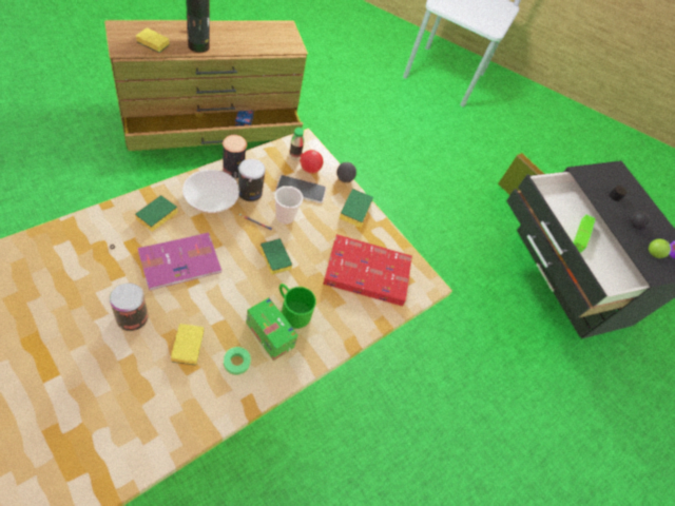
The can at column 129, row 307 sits 1.15 meters from the camera.
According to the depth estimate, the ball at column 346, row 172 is 1.59 meters from the camera.
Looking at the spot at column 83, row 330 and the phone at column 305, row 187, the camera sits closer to the spot at column 83, row 330.
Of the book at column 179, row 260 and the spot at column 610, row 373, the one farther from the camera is the spot at column 610, row 373.
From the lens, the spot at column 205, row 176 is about 1.51 meters away.
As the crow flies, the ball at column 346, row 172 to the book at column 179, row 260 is 0.57 meters.
